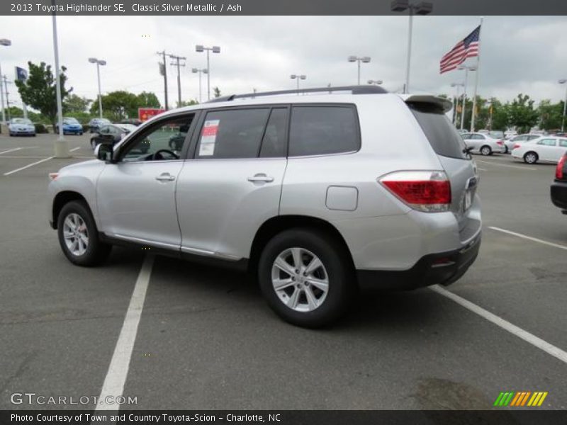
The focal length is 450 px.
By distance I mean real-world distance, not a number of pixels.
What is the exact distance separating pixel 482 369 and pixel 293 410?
136 cm

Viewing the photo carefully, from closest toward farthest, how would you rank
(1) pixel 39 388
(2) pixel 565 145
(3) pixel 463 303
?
(1) pixel 39 388 < (3) pixel 463 303 < (2) pixel 565 145

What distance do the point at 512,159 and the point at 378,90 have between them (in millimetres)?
27004

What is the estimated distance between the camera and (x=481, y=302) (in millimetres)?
4184

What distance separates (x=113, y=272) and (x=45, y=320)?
1.29 meters

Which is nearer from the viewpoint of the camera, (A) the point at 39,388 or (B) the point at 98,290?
(A) the point at 39,388

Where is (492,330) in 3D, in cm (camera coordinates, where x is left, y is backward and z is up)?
(-169, -361, -95)

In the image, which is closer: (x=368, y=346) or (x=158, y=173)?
(x=368, y=346)

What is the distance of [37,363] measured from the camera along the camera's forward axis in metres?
3.01

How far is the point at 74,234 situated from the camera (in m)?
5.13

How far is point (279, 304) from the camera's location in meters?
3.65

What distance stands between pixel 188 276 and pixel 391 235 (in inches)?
99.1

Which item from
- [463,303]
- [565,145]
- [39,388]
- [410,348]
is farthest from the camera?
[565,145]

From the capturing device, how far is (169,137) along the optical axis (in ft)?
15.0

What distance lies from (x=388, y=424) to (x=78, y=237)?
159 inches

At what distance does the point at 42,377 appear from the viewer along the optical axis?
2.86 meters

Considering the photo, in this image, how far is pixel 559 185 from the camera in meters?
6.68

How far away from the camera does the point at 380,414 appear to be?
2541mm

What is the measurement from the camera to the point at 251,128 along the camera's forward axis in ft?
12.7

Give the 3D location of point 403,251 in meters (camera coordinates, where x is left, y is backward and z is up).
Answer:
(-0.84, -3.12, -0.28)

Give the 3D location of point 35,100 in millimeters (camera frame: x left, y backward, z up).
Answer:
(23813, -42719, 10768)

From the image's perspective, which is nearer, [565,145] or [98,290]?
[98,290]

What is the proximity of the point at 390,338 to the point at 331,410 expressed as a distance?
107 cm
